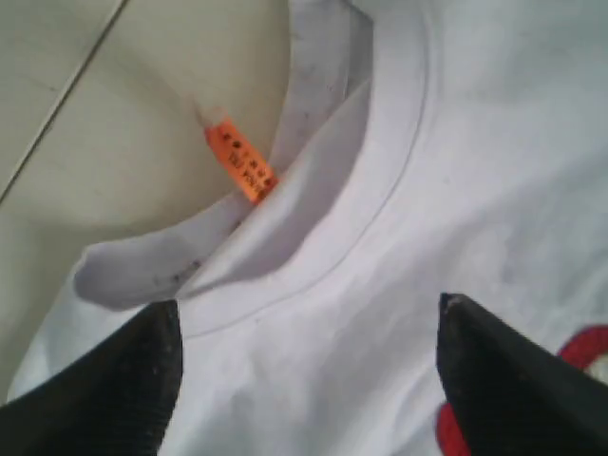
Q1. How far is the orange tag at column 240, row 162 from me, looking through this camera? [centimeters]
A1. It's 18.0 cm away.

Q2. What's your best estimate of how long the orange tag at column 240, row 162 is? [centimeters]
A2. Probably 3.4 cm.

Q3. Estimate the distance between the camera and the collar at column 399, row 142. [centimeters]
A3. About 18.7 cm.

Q4. I'm about to grab the orange tag at column 240, row 162. How wide is it? [centimeters]
A4. About 1.3 cm.

Q5. In the actual world, the orange tag at column 240, row 162 is how far from the collar at column 399, row 142? [centimeters]
A5. I'd say 6.4 cm.

